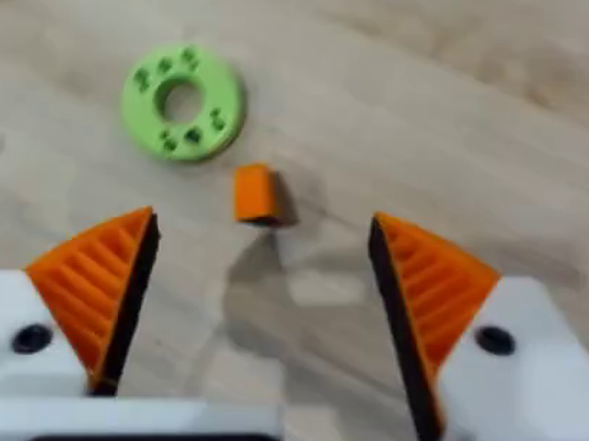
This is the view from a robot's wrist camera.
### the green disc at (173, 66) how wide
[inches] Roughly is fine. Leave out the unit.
3

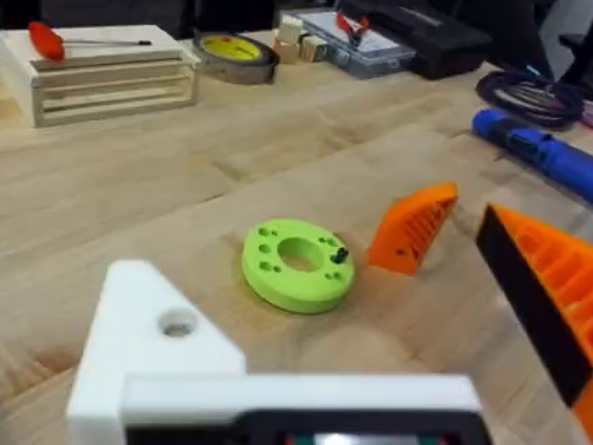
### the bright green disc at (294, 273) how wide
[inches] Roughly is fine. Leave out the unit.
3

